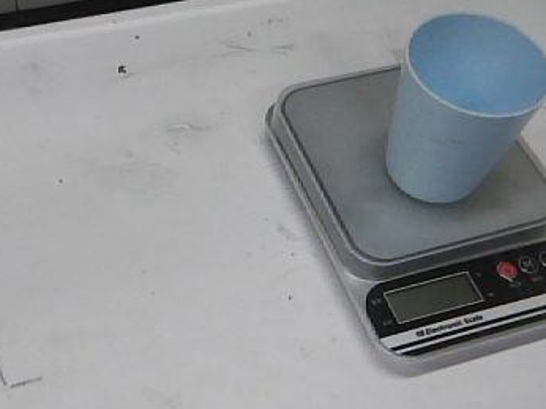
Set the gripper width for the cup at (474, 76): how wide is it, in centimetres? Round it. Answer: 7 cm, roughly.
